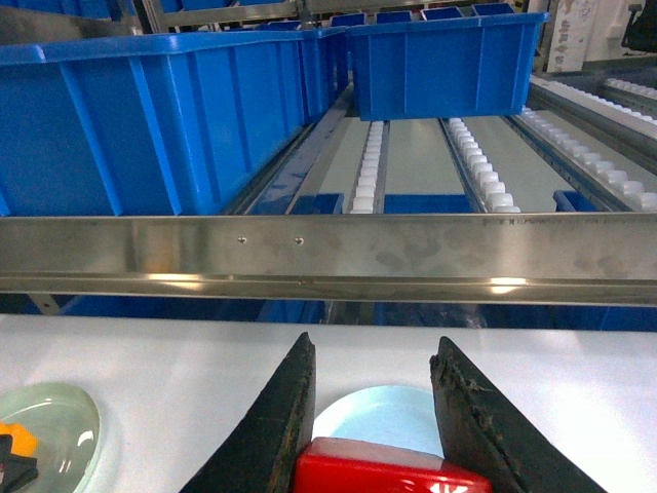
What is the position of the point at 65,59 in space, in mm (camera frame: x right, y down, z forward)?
(-216, -155, 320)

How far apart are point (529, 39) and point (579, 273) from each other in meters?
0.545

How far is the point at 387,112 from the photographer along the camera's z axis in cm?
79.7

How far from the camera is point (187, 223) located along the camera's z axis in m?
0.393

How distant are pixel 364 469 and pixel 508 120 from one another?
2.778 ft

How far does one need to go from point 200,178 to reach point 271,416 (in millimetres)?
359

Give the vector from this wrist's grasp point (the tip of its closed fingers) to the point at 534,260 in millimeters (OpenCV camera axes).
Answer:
(167, -17, 263)

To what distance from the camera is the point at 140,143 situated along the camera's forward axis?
1.185ft

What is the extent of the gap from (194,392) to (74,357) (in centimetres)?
17.8

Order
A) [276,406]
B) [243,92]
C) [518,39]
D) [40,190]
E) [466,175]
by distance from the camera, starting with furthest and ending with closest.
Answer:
[518,39] → [466,175] → [243,92] → [40,190] → [276,406]

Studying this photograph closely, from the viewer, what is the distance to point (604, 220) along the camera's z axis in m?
0.339

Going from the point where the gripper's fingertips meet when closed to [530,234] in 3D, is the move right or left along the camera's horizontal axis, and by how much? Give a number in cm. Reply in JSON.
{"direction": "right", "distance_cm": 15.7}

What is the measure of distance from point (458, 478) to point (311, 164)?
0.476 meters

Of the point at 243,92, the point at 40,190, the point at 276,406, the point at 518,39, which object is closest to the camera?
the point at 276,406

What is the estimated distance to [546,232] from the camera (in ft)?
1.146

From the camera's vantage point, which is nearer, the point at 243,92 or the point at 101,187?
the point at 101,187

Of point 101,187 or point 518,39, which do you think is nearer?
point 101,187

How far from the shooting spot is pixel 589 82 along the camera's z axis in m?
1.029

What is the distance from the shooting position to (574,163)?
567mm

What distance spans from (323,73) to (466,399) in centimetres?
83.1

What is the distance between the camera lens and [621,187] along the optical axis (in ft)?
1.519

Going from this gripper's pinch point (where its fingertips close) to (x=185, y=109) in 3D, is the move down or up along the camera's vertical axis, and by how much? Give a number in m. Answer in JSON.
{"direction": "up", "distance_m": 0.151}

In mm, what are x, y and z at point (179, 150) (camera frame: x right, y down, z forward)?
(-143, -94, 367)

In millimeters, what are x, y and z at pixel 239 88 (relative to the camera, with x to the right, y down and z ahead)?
(-111, -187, 459)

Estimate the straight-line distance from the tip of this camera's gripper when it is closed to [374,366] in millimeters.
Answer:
369

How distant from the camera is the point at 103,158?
376 millimetres

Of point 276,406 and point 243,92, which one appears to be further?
point 243,92
